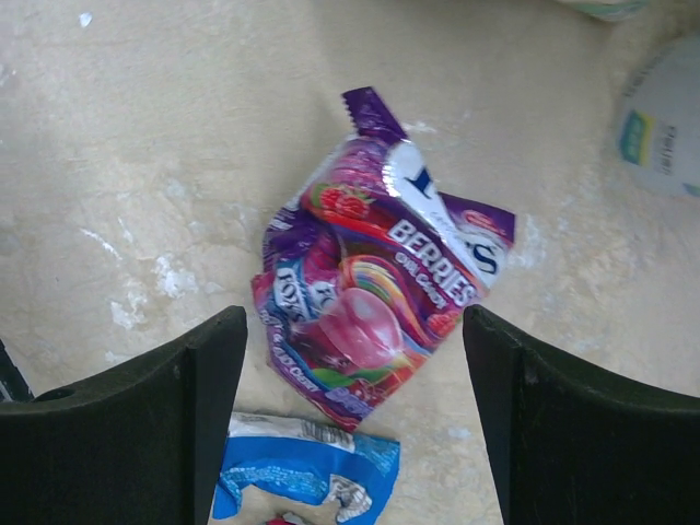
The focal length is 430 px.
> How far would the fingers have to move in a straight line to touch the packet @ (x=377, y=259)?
approx. 0.041 m
